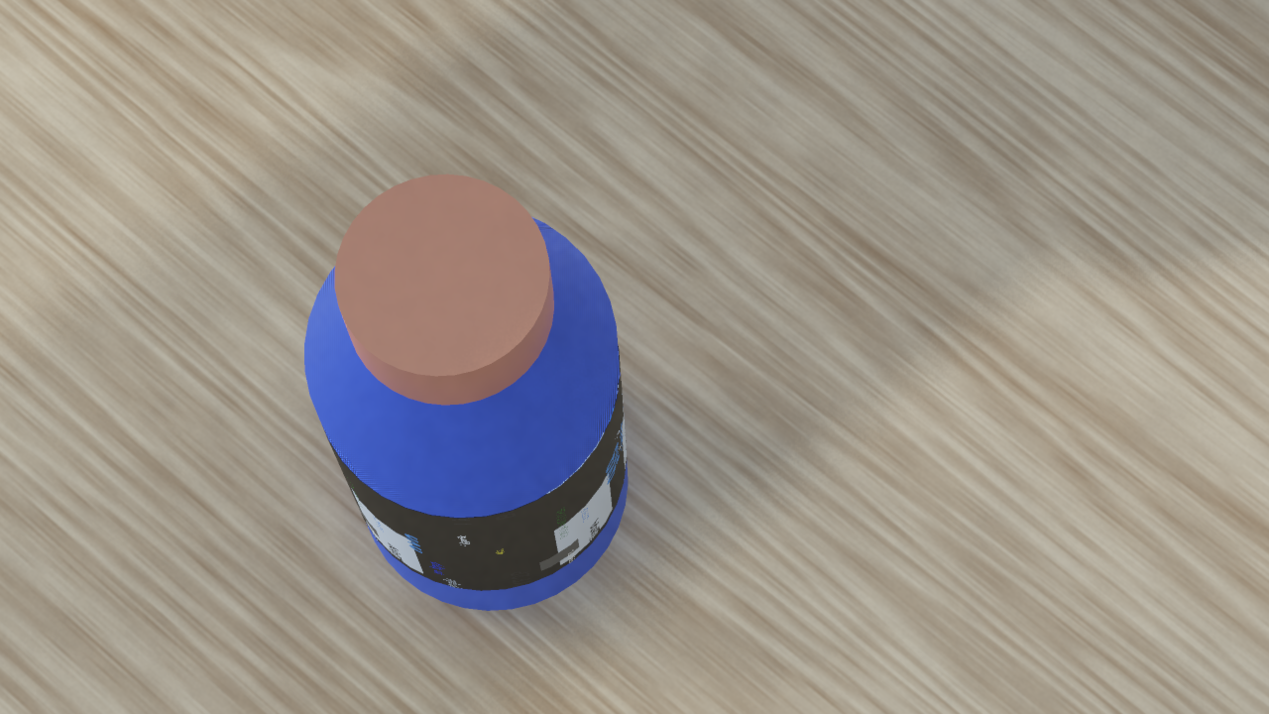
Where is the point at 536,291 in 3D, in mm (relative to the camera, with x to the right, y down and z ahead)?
(-14, -9, 357)

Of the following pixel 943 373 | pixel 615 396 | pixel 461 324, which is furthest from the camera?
pixel 943 373

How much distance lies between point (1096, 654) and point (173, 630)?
16.0cm

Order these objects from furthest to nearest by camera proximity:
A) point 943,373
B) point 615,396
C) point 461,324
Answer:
point 943,373 → point 615,396 → point 461,324

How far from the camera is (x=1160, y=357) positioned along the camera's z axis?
460 millimetres

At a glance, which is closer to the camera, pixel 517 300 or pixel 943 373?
pixel 517 300

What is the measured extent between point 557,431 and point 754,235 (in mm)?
103

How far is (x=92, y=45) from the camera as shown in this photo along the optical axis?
484 millimetres

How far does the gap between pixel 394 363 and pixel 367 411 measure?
0.022 meters

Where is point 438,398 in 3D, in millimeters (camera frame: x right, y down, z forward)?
(-28, 6, 363)

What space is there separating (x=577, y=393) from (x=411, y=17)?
0.431 ft

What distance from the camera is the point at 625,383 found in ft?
1.512

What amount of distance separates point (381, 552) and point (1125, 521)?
130 mm

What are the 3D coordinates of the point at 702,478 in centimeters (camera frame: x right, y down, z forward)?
(1.2, 2.1, 45.5)

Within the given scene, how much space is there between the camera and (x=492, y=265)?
0.358 metres

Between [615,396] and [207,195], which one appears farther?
[207,195]

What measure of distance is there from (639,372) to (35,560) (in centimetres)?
11.2

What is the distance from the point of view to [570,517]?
41.1 centimetres

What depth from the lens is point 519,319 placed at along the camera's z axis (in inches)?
14.00

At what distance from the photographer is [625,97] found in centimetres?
47.9

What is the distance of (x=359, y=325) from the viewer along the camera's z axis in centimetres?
35.6

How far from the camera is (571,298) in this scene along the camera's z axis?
0.378 m
